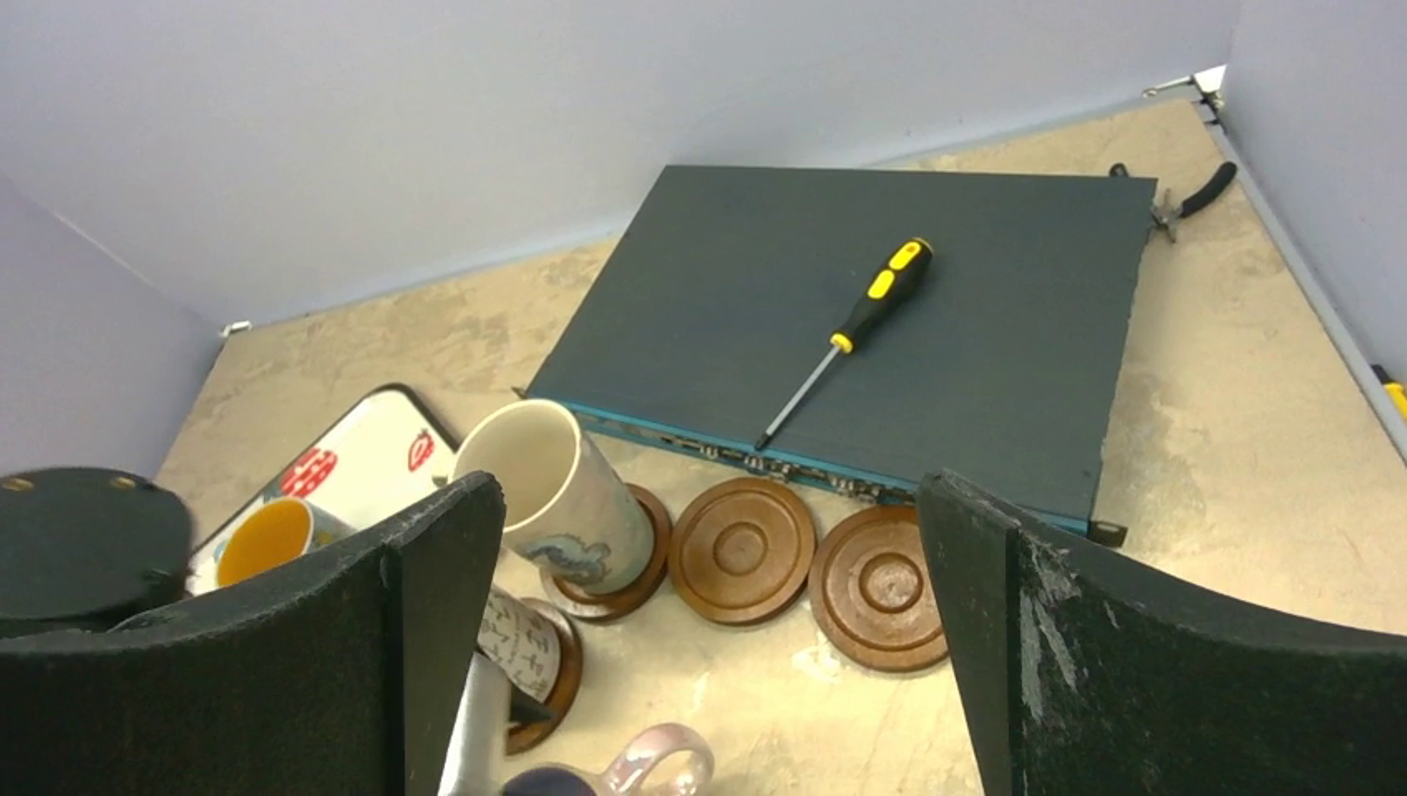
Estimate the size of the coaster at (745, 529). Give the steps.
Actual span ≈ 10.7 cm
Opposite edges: (718, 623), (763, 480)
Span in the image = sqrt((763 - 718)^2 + (623 - 480)^2) = 150 px
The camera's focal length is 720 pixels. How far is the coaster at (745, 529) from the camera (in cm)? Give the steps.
Depth = focal length * actual span / span in the image = 720 * 10.7 / 150 = 51.4 cm
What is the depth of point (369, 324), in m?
0.83
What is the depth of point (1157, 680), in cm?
7.0
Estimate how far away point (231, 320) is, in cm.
94.9
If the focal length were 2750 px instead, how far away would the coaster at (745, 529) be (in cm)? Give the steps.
Depth = focal length * actual span / span in the image = 2750 * 10.7 / 150 = 196.2 cm
